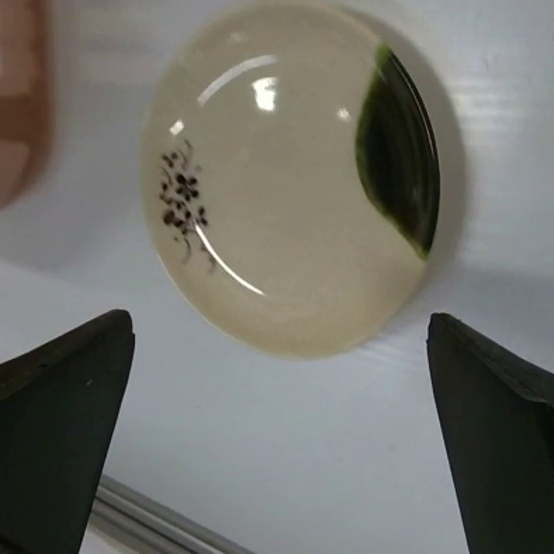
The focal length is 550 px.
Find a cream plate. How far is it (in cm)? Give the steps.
Position in the image: (291, 172)
Endpoints: (290, 0), (290, 355)
Size in pixels = 355 - 0 = 355 px
Real size ≈ 15.5 cm
Depth = focal length * real size / size in pixels = 550 * 15.5 / 355 = 24.0 cm
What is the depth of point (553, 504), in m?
0.074
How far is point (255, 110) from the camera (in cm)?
24.8
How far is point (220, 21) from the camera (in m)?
0.249
